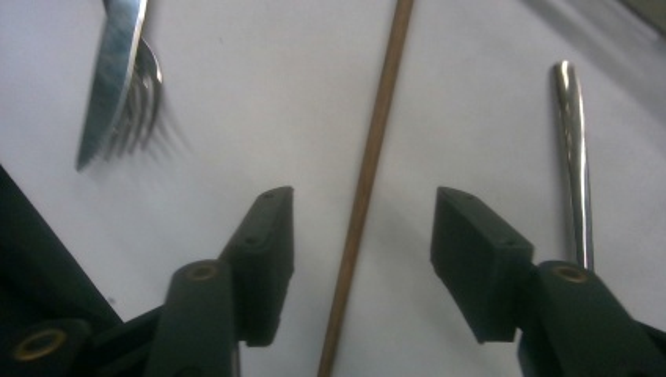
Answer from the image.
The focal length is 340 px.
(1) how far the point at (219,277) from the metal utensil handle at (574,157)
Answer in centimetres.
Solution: 14.2 cm
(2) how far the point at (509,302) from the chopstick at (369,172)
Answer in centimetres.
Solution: 8.2 cm
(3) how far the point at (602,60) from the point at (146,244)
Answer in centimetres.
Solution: 20.8 cm
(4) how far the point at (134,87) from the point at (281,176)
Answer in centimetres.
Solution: 7.9 cm
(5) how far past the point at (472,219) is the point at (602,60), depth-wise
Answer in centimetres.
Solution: 5.7 cm
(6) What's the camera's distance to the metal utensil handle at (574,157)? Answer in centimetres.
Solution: 13.7 cm
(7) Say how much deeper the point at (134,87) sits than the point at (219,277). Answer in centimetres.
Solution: 8.7 cm
